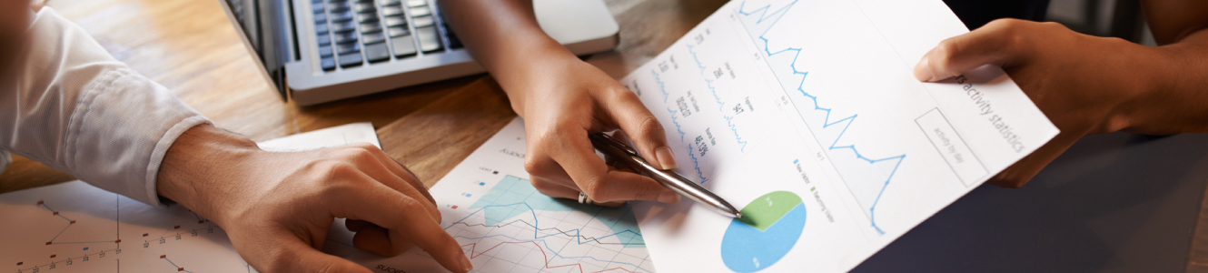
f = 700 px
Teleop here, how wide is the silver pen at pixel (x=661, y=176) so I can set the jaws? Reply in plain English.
Looks like 9 mm.
